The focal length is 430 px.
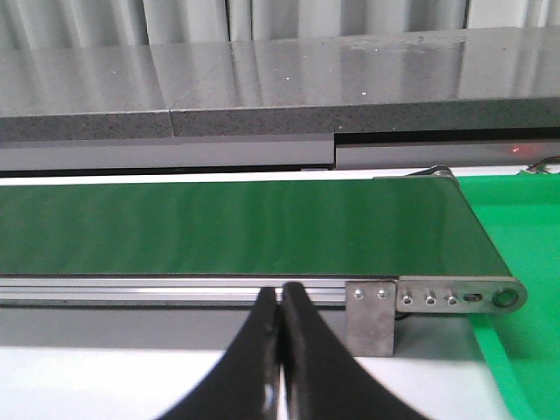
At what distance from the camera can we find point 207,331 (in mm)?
350

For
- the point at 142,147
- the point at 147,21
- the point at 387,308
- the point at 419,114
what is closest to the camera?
the point at 387,308

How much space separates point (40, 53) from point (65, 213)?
874 mm

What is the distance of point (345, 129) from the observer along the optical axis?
565 mm

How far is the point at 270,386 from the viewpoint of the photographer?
0.231 ft

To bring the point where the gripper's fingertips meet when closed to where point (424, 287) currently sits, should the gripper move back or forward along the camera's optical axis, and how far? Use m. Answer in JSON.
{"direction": "forward", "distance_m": 0.165}

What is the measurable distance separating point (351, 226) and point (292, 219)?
0.165 ft

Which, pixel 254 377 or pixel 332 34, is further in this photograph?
pixel 332 34

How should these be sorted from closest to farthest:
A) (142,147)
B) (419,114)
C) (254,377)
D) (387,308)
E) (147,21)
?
(254,377)
(387,308)
(419,114)
(142,147)
(147,21)

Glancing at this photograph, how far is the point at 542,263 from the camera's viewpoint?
0.39m

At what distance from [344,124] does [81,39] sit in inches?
36.03

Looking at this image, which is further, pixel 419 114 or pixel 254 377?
pixel 419 114

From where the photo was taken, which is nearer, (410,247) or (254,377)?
(254,377)

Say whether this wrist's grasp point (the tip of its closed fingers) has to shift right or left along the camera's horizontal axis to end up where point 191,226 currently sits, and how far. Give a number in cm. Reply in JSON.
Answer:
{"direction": "left", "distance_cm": 8.0}

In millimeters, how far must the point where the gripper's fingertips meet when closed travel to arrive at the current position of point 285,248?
210

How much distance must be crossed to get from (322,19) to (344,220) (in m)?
0.91

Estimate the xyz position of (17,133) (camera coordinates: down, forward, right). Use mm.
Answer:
(-95, 606, -372)

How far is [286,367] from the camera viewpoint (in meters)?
0.09

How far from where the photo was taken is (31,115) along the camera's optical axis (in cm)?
59.3

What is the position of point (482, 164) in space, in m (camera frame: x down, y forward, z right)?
(-0.050, 0.580, 0.268)

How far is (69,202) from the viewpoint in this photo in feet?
1.38

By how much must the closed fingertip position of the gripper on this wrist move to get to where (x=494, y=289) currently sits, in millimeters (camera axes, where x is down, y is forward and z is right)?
(25, 160, 135)

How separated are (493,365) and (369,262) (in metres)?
0.10

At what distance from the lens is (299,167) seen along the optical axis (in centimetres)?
61.1

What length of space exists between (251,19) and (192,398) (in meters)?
1.17

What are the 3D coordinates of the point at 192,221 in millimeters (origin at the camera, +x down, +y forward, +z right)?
(18, 374, -79)

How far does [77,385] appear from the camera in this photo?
1.022 feet
